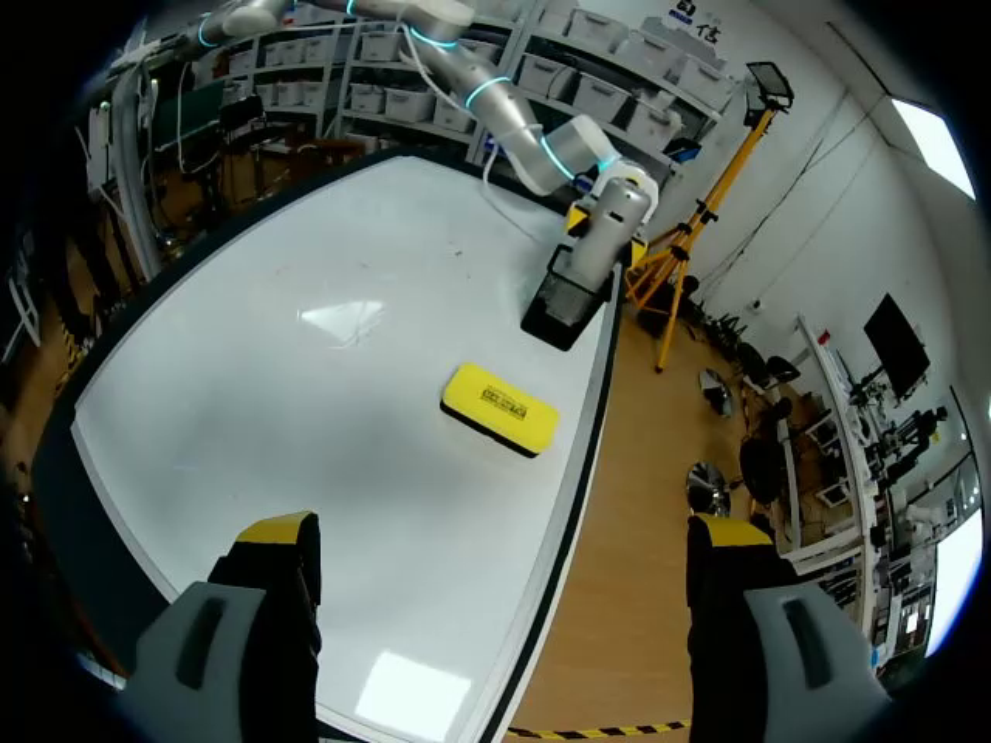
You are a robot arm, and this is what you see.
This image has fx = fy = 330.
<question>Edge to edge, how wide is the eraser at pixel column 499, row 407? In cm, please.</question>
<answer>5.4 cm</answer>
<question>how long the eraser at pixel column 499, row 407 is? In cm, please.</question>
<answer>11.3 cm</answer>
<question>Checking: how far is the eraser at pixel column 499, row 407 from my camera right now? In cm, please.</question>
<answer>30.8 cm</answer>
